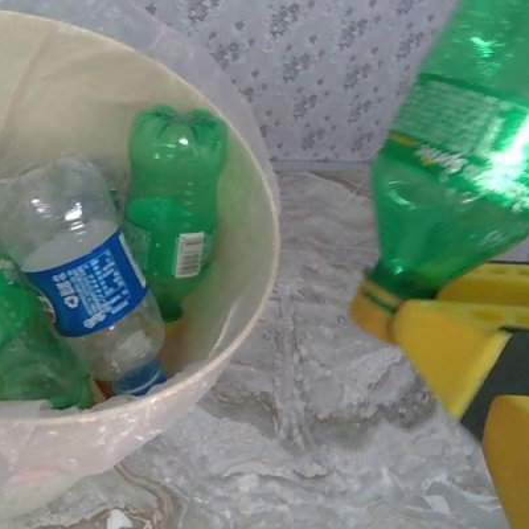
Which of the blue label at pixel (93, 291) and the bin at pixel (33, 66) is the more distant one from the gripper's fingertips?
The bin.

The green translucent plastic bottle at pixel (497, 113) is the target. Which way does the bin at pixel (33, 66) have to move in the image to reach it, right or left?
Right.

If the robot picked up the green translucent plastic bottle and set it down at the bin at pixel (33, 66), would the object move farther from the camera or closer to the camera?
Farther.

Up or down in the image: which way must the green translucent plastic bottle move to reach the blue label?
Down.

